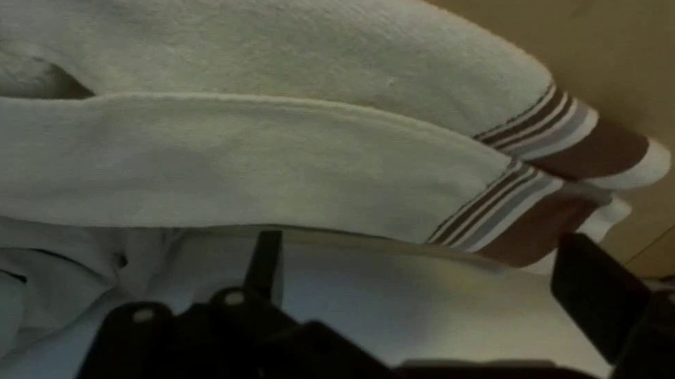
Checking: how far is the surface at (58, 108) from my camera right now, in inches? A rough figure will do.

7in

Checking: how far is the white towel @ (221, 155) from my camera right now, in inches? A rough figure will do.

9in

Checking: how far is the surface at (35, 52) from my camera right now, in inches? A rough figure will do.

7in

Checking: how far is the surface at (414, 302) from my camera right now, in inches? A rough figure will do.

15in

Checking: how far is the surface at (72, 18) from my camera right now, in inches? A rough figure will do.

7in

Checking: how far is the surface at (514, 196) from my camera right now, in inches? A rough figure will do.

11in

